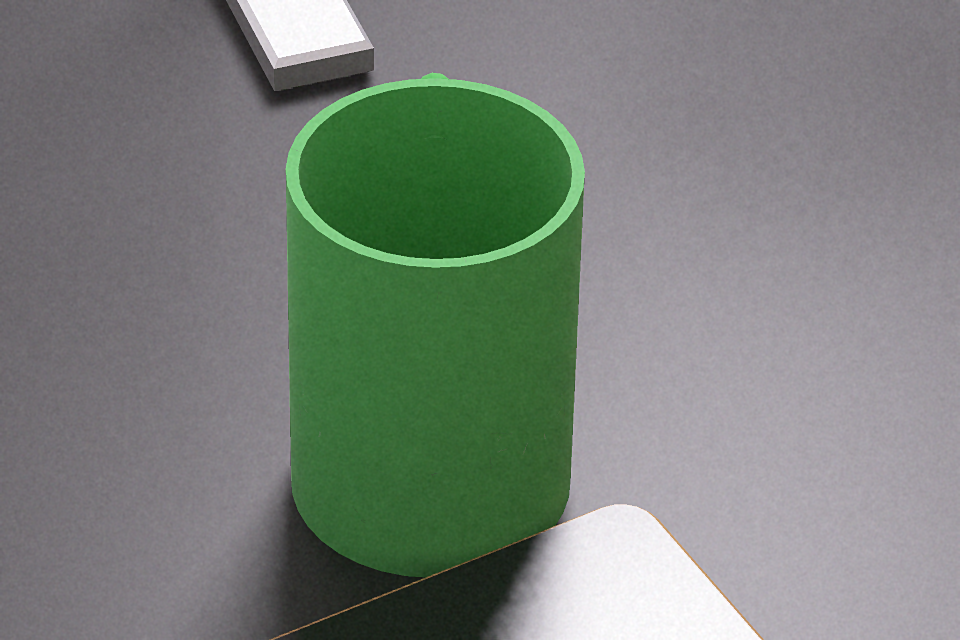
Input: Between the mug @ (x=432, y=345) and the surface at (x=329, y=165), how far is it?
Output: 6.2 cm
Input: Can you tell how far the mug @ (x=432, y=345) is from the camera?
Output: 95.4 cm
Input: Need depth of the surface at (x=321, y=375) from the camera.
Output: 97.7 cm
Input: Which of the surface at (x=707, y=54) and the surface at (x=329, y=165) is at the front, depth-wise?
Output: the surface at (x=329, y=165)
Input: Along the viewing direction, how far away is the surface at (x=492, y=639)?
Output: 97.8 cm
